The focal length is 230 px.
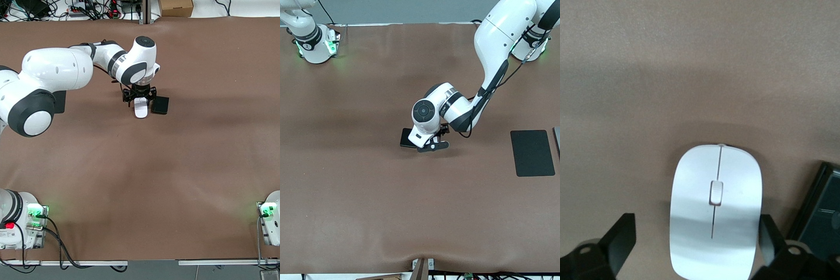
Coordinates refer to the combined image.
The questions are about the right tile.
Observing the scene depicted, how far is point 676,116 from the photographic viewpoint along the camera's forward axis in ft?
0.48

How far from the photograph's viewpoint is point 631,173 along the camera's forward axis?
16.5 cm

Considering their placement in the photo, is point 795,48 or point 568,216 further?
point 568,216

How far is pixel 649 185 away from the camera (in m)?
0.17

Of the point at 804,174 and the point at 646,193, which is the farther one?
the point at 646,193

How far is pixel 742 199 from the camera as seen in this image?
131 mm

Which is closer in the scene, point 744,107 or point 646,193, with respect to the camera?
point 744,107

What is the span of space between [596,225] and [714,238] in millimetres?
104

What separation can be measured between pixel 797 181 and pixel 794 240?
40 millimetres

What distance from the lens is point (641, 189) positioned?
167 mm

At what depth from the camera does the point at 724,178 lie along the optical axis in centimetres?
13.2

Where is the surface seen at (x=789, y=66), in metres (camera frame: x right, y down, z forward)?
(0.051, -0.042, 0.126)

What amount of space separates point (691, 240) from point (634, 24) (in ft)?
0.45

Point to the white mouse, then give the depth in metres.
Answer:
(716, 210), 0.133 metres

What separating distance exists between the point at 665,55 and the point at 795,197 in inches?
4.85

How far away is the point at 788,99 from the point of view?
0.430 ft

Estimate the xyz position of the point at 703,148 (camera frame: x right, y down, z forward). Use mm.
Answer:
(2, 5, 137)

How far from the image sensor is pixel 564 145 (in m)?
0.17
